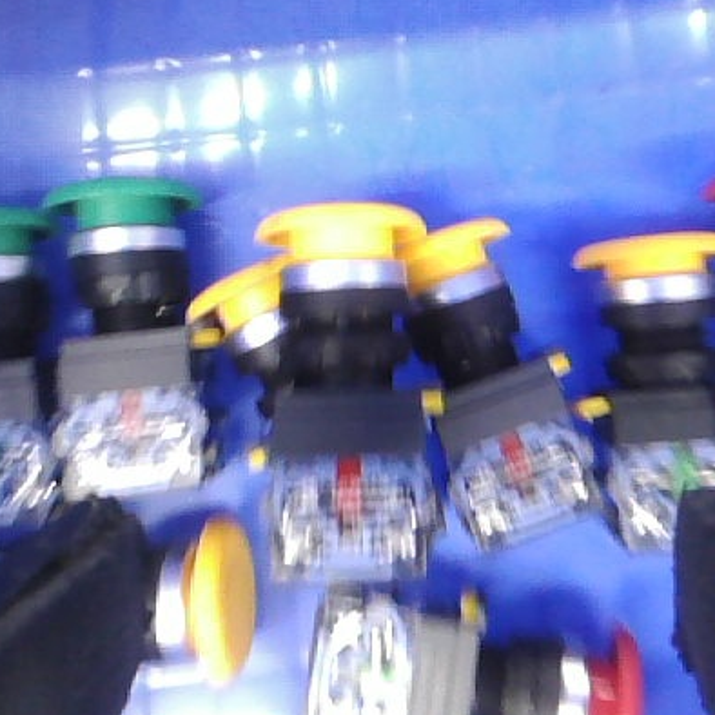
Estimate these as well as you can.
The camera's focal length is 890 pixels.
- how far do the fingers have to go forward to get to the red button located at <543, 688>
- about 7.1 cm
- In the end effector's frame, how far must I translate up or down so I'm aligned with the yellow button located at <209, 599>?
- down: 5.4 cm
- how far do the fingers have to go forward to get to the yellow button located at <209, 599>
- about 7.7 cm
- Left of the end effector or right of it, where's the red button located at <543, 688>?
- right
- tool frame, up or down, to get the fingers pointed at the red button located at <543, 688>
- down
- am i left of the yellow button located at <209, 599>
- no
